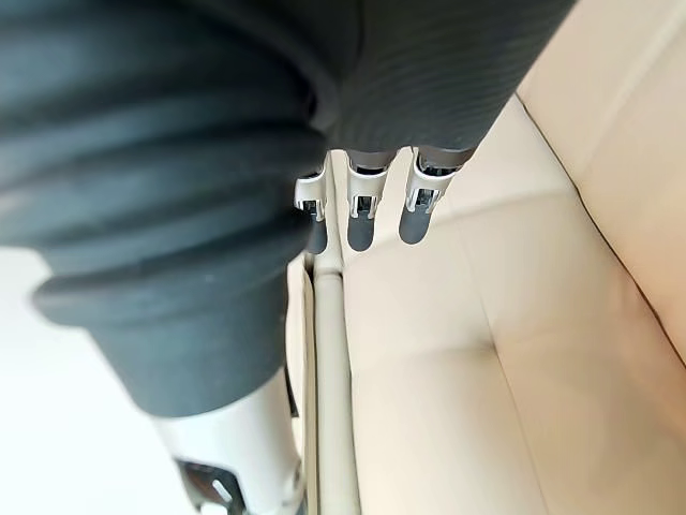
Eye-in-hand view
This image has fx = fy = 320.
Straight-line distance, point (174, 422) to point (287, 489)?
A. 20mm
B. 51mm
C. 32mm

C

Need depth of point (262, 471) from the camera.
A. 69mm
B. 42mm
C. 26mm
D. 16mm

A

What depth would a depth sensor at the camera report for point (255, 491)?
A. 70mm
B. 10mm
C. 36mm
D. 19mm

A

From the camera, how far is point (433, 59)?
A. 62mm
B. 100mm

A

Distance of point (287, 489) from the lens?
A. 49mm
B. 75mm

B

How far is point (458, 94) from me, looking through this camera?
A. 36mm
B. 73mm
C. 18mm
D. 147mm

B

